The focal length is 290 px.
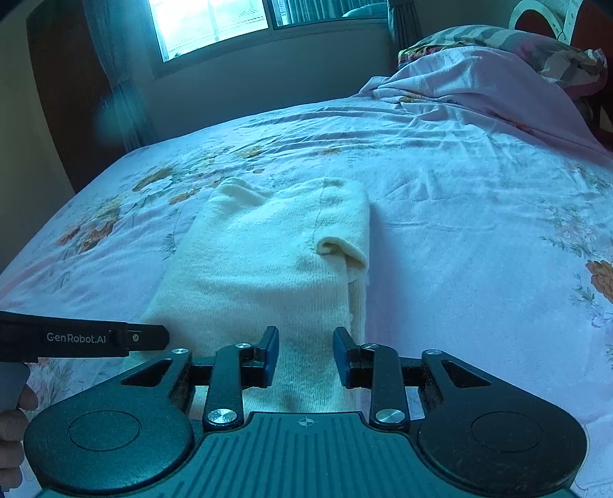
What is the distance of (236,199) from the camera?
0.341 m

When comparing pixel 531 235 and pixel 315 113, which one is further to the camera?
pixel 315 113

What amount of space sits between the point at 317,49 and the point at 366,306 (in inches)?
72.67

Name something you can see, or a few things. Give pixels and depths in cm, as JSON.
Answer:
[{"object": "bed", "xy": [459, 215], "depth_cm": 28.1}, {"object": "cream knit garment", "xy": [268, 260], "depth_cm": 20.8}]

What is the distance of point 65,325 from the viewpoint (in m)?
0.102

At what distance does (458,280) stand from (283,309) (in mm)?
145

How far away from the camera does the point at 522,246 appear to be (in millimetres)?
227

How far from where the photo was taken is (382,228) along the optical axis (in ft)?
0.935

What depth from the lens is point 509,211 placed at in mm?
272

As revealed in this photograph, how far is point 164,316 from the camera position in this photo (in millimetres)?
172

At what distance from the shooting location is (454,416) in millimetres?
52

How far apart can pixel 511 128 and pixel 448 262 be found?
0.512 meters

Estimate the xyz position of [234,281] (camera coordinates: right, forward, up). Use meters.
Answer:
(-0.049, 0.192, -0.012)

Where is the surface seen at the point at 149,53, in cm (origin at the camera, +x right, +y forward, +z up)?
(-112.4, 139.0, 150.8)

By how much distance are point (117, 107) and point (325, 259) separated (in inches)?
85.72

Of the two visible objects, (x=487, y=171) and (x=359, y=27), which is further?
(x=359, y=27)

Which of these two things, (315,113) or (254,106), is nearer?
(315,113)

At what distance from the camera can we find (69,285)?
339 mm
